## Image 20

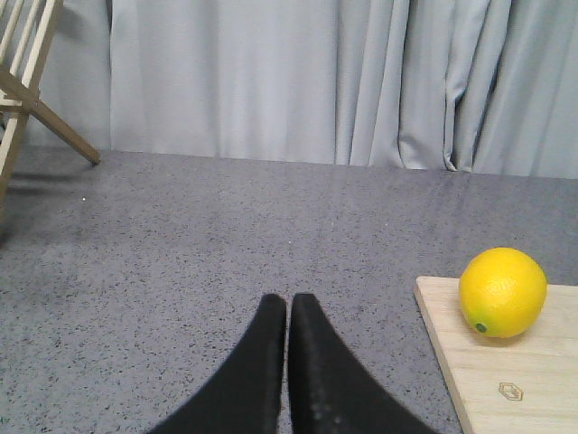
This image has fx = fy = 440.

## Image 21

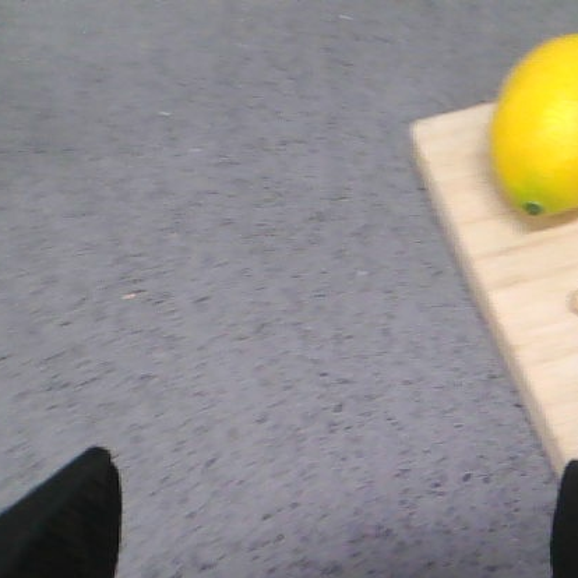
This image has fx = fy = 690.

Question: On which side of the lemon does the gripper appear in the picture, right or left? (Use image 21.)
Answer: Left.

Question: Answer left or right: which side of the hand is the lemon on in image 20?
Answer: Right.

